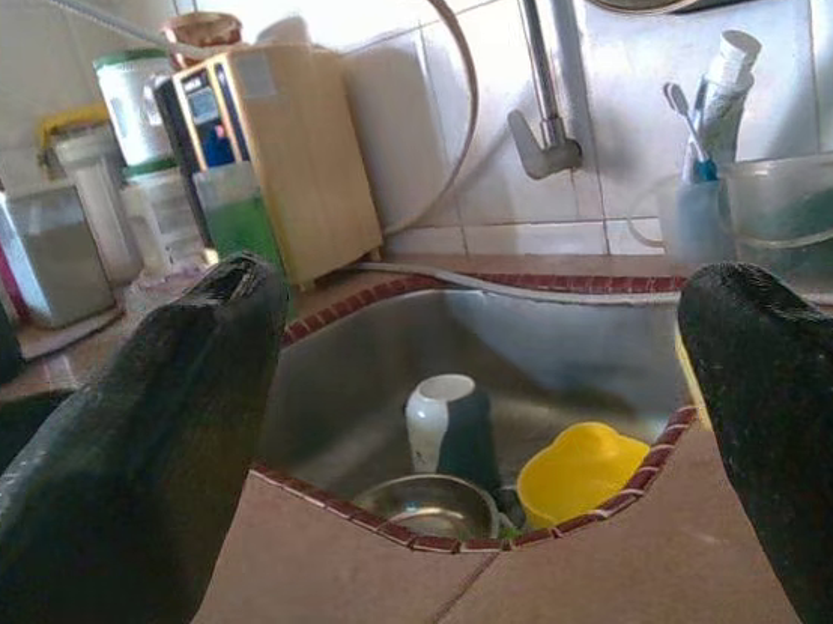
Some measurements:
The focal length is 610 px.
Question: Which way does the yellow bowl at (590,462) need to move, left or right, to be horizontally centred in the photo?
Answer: left

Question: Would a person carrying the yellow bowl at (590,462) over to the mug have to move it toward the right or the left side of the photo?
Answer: left

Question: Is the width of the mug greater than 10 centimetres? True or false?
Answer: False.

